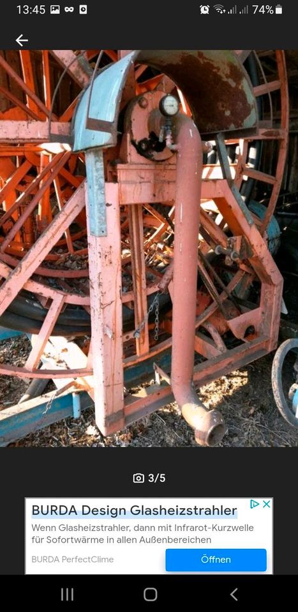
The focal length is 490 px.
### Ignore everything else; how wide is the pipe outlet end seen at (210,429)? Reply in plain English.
Just about 13 centimeters.

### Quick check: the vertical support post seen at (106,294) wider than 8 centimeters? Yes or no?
Yes

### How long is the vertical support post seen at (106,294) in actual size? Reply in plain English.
About 106 centimeters, I think.

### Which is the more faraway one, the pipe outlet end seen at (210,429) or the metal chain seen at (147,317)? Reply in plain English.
The metal chain is more distant.

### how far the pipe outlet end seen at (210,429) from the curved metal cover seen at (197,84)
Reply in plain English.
Estimated: 147 centimeters.

